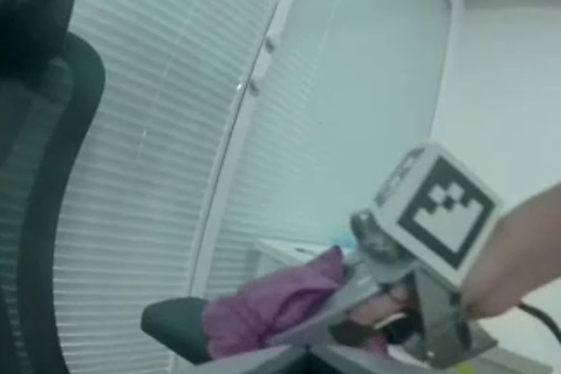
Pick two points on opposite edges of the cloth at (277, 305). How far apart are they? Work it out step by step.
Actual size ≈ 11.9 cm
Edge pixels: (207, 339), (343, 274)
Size in pixels = √((343 - 207)² + (339 - 274)²) = 151 px
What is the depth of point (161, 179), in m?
0.466
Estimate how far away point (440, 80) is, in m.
1.307
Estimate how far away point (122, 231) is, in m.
0.433
